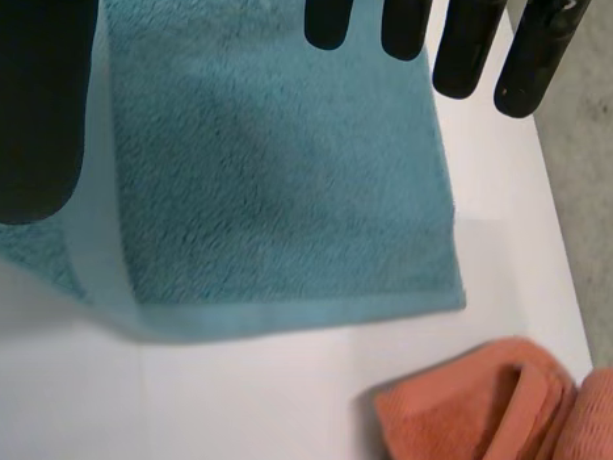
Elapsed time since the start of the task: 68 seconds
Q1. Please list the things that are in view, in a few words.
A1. Blue towel, orange cloth, white surface, black gripper fingers

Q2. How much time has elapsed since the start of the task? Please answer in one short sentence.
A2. The elapsed time is 68 seconds.

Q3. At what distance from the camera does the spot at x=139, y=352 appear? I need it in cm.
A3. 19

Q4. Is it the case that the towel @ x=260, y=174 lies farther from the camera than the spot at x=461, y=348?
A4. No

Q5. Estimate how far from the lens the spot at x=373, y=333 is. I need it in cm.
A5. 29

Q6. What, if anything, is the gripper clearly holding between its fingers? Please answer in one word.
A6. Nothing

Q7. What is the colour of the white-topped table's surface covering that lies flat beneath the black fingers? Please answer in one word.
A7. Blue

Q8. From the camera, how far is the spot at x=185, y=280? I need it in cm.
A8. 21

